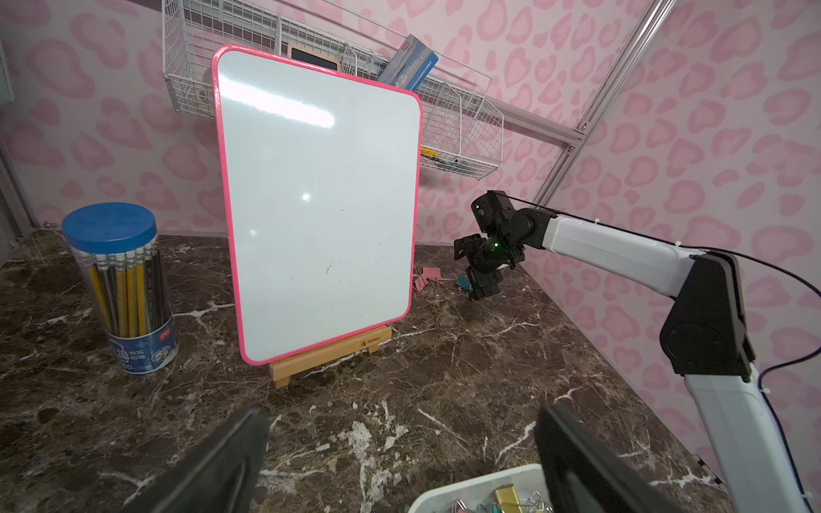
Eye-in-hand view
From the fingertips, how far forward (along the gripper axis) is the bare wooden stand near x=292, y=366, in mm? Around 218 mm to go.
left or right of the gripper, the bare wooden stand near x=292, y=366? For the bare wooden stand near x=292, y=366, it's left.
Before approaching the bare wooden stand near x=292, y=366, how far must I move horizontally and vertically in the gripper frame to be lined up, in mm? You'd move 146 mm left and 209 mm down.
